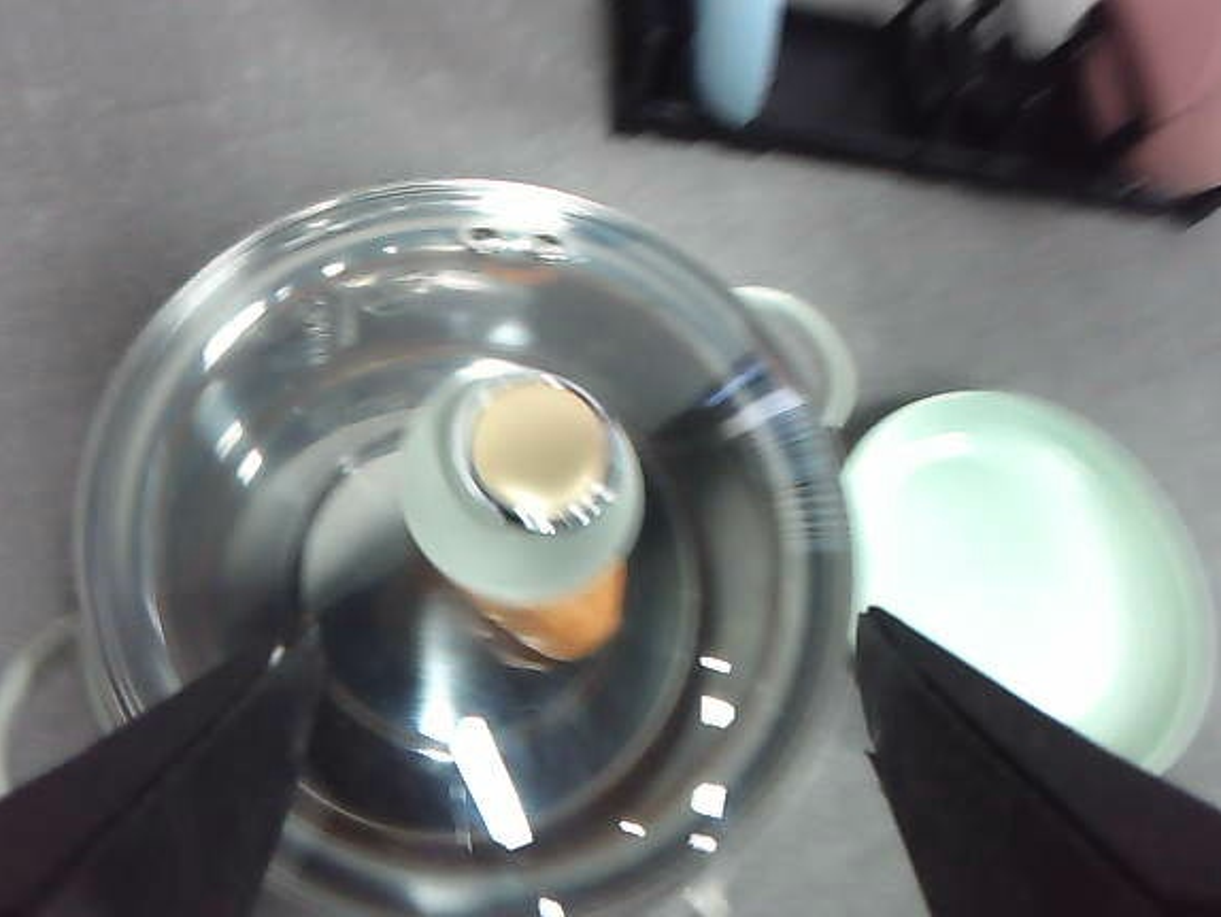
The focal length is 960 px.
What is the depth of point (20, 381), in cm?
42.8
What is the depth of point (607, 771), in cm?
36.9
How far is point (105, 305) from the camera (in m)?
0.450
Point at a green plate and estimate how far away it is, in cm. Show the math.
Position in the image: (1015, 535)
Edge pixels: (856, 450), (1212, 650)
Apparent size = √((1212 - 856)² + (650 - 450)²) = 408 px
Physical size ≈ 22.3 cm
Distance = focal length × physical size / apparent size = 960 × 22.3 / 408 = 52.5 cm
